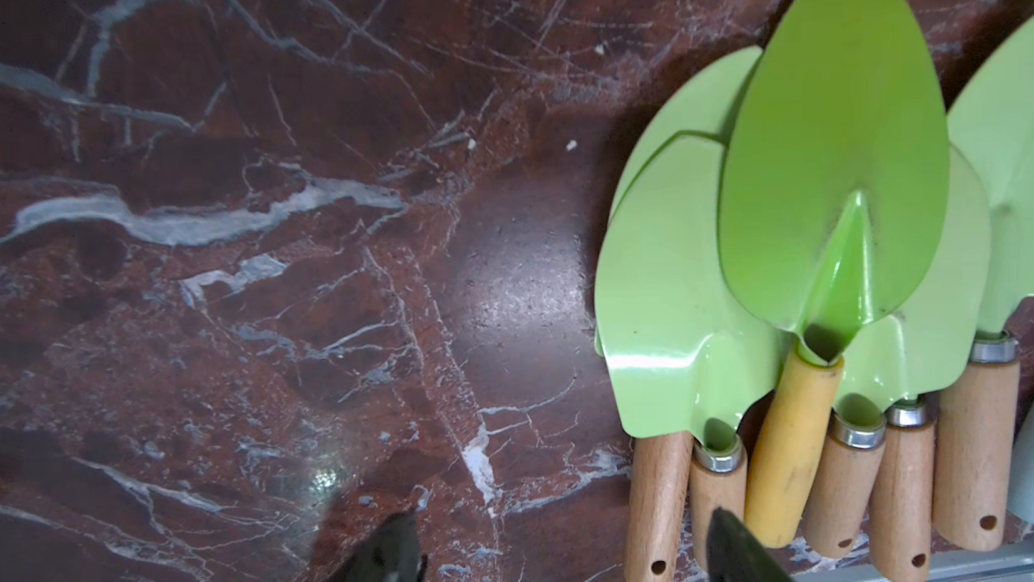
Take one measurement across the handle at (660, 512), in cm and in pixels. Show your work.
True size ~ 2.1 cm
Opposite edges: (629, 508), (682, 515)
Apparent size = sqrt((682 - 629)**2 + (515 - 508)**2) = 53 px
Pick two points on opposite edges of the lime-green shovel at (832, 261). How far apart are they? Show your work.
True size ~ 6.7 cm
Opposite edges: (718, 242), (923, 277)
Apparent size = sqrt((923 - 718)**2 + (277 - 242)**2) = 208 px
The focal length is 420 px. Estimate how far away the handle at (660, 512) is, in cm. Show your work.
Distance from the camera = focal length * true size / apparent size = 420 * 2.1 / 53 = 16.6 cm
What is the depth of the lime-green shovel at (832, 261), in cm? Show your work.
Distance from the camera = focal length * true size / apparent size = 420 * 6.7 / 208 = 13.5 cm
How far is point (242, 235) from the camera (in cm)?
13.4
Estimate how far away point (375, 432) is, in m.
0.174
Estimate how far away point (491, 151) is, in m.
0.130
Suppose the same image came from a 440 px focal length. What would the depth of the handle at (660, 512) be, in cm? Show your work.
Distance from the camera = focal length * true size / apparent size = 440 * 2.1 / 53 = 17.4 cm
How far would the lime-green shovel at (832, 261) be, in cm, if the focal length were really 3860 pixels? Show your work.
Distance from the camera = focal length * true size / apparent size = 3860 * 6.7 / 208 = 124.3 cm
